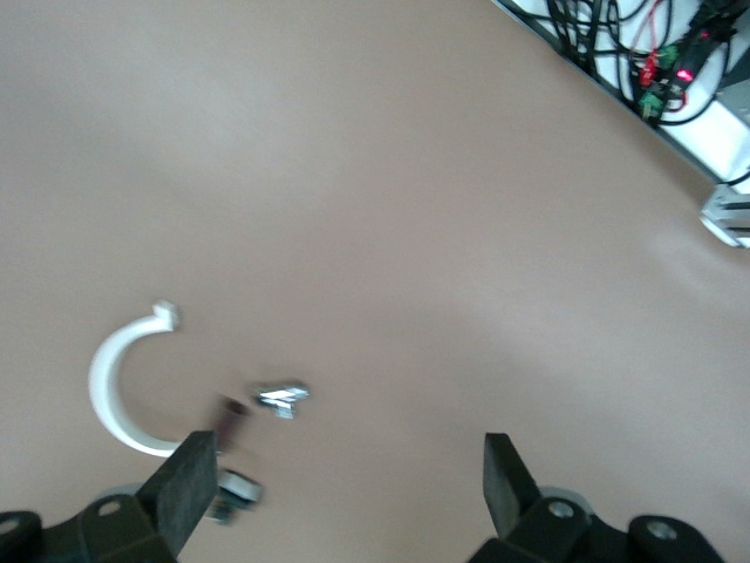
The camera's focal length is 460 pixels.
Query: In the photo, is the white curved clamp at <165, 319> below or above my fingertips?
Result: above
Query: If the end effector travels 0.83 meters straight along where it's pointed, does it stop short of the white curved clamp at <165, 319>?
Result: no
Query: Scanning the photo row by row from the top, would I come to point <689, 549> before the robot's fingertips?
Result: no
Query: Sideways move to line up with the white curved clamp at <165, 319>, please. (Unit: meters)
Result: left: 0.231
